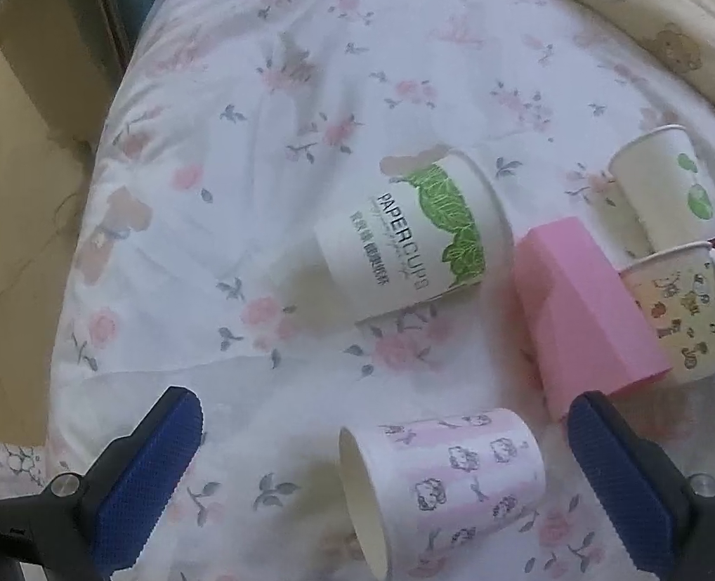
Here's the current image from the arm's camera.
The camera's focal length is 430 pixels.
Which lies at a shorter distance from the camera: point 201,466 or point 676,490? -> Point 676,490.
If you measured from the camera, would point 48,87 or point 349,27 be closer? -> Point 349,27.
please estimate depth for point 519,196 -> Roughly 10.5 inches.
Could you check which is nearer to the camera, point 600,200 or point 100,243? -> Point 100,243.
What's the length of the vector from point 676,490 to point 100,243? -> Roughly 10.8 inches.
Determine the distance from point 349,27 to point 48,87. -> Roughly 26.0 inches.
